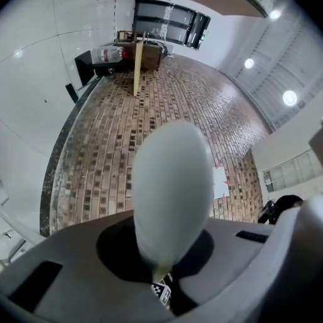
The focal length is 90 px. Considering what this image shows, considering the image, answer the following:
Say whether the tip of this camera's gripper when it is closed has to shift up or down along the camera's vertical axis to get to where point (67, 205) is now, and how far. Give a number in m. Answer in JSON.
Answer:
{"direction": "down", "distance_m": 0.271}

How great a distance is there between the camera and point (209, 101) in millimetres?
1424

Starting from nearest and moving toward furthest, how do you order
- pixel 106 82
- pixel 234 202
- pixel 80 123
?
pixel 80 123
pixel 234 202
pixel 106 82

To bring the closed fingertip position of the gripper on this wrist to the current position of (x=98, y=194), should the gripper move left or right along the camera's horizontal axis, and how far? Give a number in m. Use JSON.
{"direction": "left", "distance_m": 0.430}

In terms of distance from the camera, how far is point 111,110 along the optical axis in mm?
842

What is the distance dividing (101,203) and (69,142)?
612 mm

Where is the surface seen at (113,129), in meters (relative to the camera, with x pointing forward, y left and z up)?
(0.766, 0.424, 0.289)

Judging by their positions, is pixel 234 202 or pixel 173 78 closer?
pixel 234 202

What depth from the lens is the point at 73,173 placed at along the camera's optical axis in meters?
0.545

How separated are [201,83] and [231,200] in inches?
91.88

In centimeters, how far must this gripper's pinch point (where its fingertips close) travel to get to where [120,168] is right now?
62.8

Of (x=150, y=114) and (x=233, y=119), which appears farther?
(x=233, y=119)

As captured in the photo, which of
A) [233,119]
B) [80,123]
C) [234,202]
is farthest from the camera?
[233,119]

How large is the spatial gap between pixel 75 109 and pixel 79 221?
3.605 ft

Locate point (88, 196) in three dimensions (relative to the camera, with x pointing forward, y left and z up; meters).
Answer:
(0.530, 0.500, -0.249)

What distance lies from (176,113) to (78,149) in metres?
1.079

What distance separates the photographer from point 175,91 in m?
1.260

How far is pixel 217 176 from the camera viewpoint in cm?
85.3

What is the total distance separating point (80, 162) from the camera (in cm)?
58.9

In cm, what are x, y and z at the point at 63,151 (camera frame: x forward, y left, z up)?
(56.5, 82.6, 8.1)

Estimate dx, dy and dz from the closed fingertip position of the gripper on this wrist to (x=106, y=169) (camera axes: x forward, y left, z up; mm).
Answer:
(520, 401, -13)

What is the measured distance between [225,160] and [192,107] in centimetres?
79.4

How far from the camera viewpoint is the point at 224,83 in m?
2.487

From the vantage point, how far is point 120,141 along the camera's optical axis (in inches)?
29.30

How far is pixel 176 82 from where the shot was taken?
55.71 inches

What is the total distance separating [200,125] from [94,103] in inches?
50.00

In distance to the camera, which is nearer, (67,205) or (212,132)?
(67,205)
